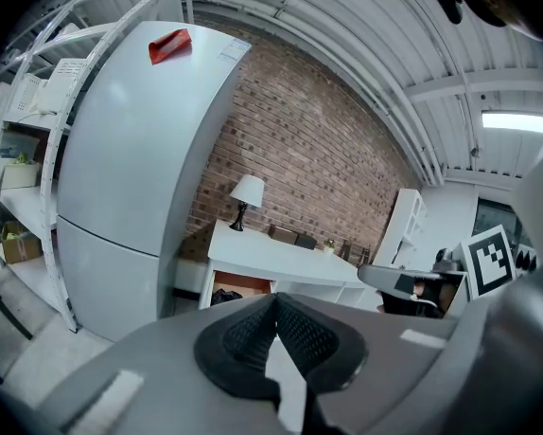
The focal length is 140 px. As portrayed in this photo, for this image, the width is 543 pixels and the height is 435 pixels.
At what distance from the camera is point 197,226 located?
990 millimetres

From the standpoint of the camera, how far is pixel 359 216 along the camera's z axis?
1.53 m

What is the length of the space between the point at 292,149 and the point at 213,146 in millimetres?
611

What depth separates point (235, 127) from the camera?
3.072 ft

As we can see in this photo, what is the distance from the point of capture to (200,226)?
1.00 m

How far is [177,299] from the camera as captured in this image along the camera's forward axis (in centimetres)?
96.5

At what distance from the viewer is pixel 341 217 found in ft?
4.69

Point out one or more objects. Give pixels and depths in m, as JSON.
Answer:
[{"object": "open drawer", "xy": [238, 287], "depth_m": 0.688}]

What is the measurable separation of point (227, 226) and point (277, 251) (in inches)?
14.38

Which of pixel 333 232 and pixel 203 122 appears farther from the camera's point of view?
pixel 333 232

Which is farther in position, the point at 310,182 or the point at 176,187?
the point at 310,182

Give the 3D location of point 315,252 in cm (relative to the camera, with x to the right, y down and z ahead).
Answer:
(38.7, 30.8, 119.8)

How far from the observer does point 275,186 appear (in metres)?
1.13

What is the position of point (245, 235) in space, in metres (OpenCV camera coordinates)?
(-0.169, 0.115, 0.910)

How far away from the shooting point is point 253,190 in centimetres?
86.7

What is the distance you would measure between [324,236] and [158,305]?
4.652 ft

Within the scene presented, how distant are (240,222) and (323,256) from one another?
29.89 inches

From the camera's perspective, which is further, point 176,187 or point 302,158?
point 302,158
